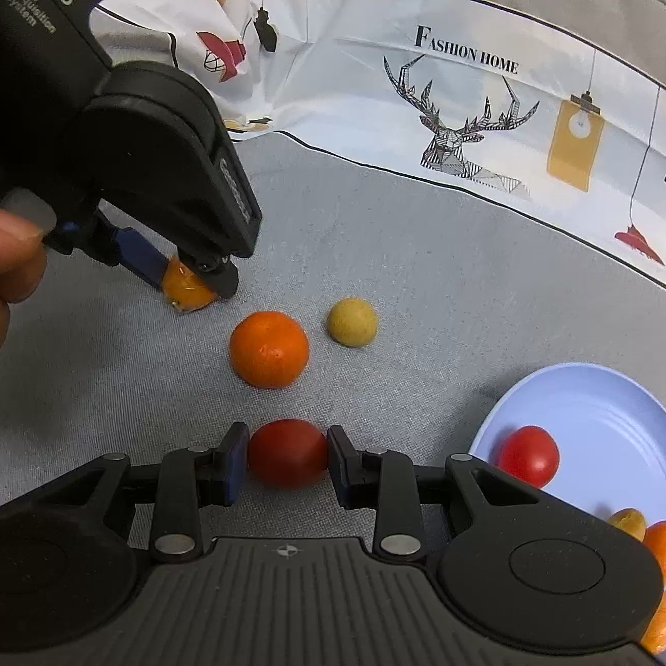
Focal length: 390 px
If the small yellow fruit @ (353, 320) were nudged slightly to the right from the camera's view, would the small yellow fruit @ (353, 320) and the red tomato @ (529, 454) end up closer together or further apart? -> Closer together
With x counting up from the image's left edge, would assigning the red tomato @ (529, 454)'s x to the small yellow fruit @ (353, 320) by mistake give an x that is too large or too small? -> Too large
